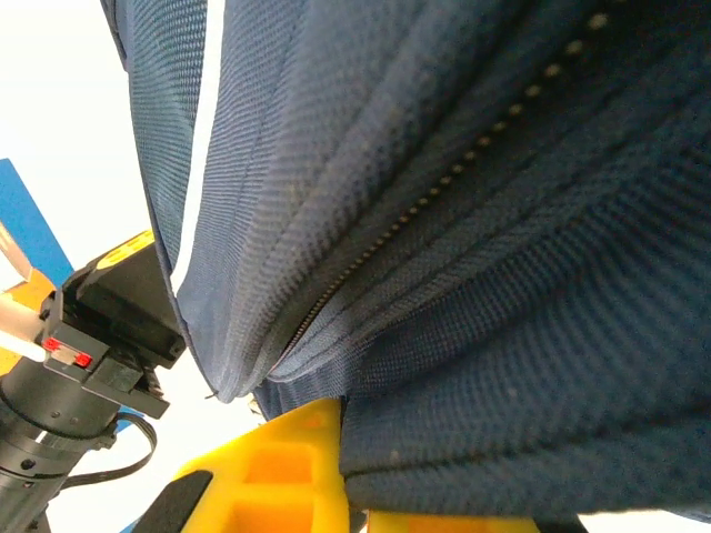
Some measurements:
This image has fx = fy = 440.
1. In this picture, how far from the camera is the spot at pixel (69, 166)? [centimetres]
62.7
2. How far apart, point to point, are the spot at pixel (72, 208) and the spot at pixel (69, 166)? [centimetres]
6.2
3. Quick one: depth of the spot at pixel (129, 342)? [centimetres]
22.9
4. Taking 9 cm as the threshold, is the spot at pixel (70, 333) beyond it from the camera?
Yes.
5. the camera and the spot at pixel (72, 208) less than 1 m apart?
Yes.
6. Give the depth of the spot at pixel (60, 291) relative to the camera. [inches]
9.1
